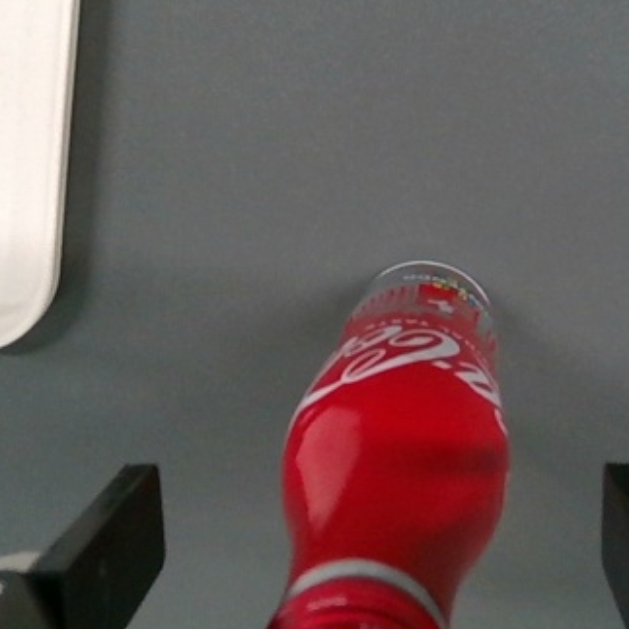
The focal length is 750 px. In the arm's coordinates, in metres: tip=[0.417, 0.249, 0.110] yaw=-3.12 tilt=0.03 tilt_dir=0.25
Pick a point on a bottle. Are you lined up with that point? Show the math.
Bottle: at (396, 483)
Going straight down, the gripper lands at: (375, 478)
Offset right in the picture ≈ 0.005 m
Offset up in the picture ≈ 0.006 m
Picture right, in the arm's axes = (cos(yaw), sin(yaw)) = (cos(-3.12), sin(-3.12)) = (-1.000, -0.022)
Picture up, in the arm's axes = (-sin(yaw), cos(yaw)) = (0.022, -1.000)
Move = offset right × picture right + offset up × picture up = 0.005 × (-1.000, -0.022) + 0.006 × (0.022, -1.000) = (-0.005, -0.006) m
Target = tip + move = (0.417, 0.249) + (-0.005, -0.006) = (0.412, 0.243) m
Distance to move = √((-0.005)² + (-0.006)²) = 0.008 m
Lined up (within 0.02 m)? 0.008 < 0.02, so yes
